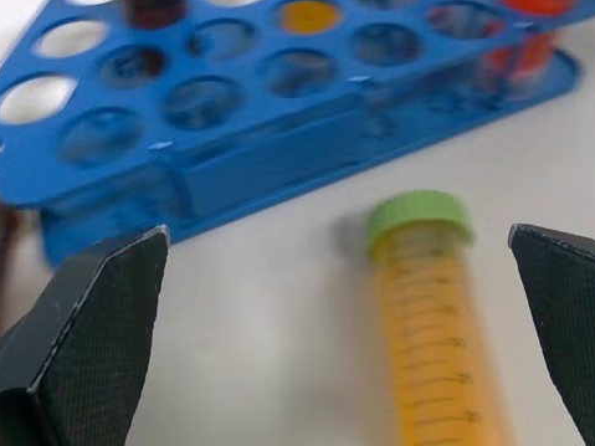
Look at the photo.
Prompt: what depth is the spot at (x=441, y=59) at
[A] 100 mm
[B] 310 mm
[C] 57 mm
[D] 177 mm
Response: D

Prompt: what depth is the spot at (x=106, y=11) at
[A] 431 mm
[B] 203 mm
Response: B

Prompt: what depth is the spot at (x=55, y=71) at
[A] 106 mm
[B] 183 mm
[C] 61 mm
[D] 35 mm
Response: B

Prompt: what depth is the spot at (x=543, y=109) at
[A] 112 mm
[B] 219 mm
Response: B

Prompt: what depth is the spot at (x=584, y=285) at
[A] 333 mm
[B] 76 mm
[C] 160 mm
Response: B

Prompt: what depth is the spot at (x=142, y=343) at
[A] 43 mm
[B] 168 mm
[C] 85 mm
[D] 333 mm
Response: C

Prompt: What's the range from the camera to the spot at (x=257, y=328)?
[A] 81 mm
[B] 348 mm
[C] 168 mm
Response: C

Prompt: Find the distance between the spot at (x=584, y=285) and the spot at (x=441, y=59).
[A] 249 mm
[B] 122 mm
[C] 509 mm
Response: B

